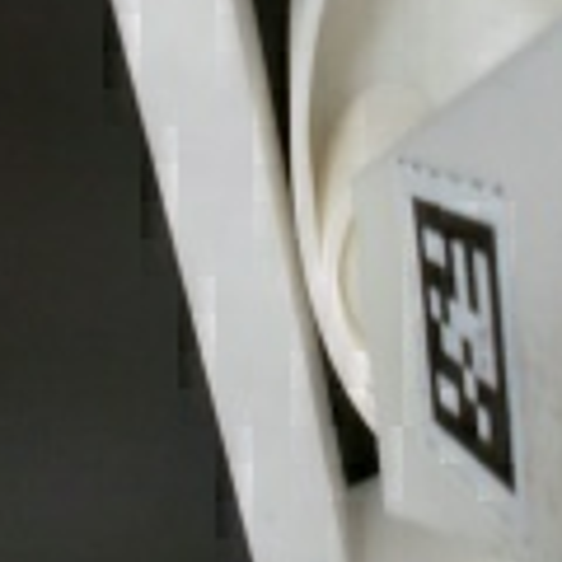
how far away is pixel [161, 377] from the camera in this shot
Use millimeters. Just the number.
189
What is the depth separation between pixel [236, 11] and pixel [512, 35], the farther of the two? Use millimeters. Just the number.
25
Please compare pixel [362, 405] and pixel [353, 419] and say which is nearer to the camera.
pixel [362, 405]
